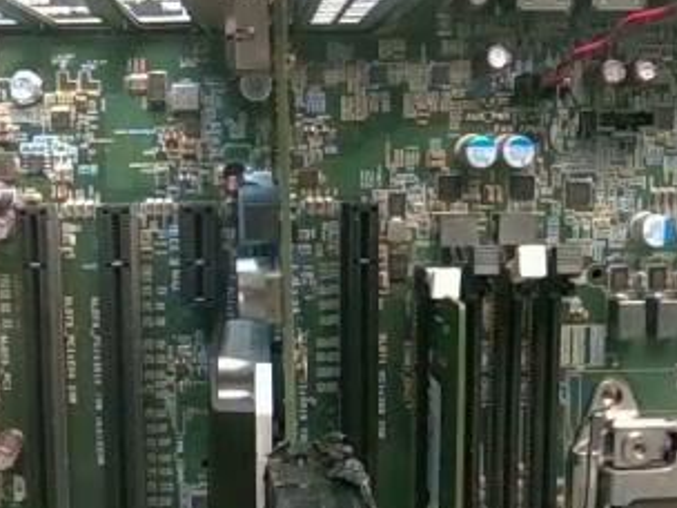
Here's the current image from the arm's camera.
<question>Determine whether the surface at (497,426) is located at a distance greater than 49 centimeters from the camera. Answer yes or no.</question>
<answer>No</answer>
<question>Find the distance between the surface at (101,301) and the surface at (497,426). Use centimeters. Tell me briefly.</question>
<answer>approx 10.7 centimeters</answer>
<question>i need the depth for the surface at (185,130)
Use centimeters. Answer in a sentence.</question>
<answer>I'd say 22.0 centimeters.</answer>
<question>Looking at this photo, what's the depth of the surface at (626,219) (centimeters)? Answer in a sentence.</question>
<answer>The camera is 23.4 centimeters from the surface at (626,219).</answer>
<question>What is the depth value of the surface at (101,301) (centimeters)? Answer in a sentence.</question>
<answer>The camera is 22.1 centimeters from the surface at (101,301).</answer>
